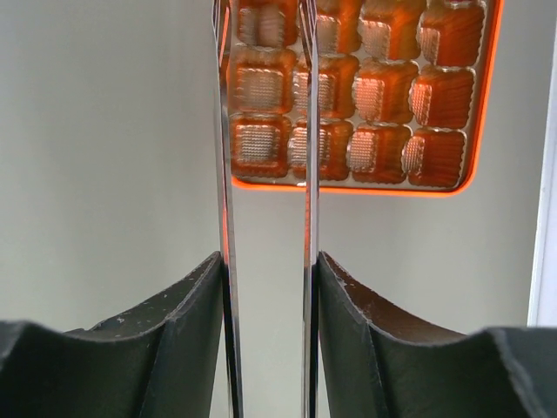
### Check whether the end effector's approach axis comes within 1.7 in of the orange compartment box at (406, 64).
Nope.

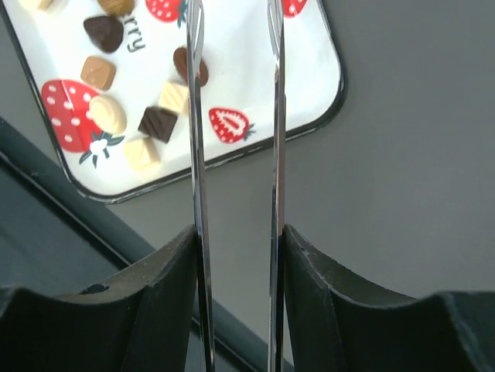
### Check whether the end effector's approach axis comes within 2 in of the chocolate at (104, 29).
Nope.

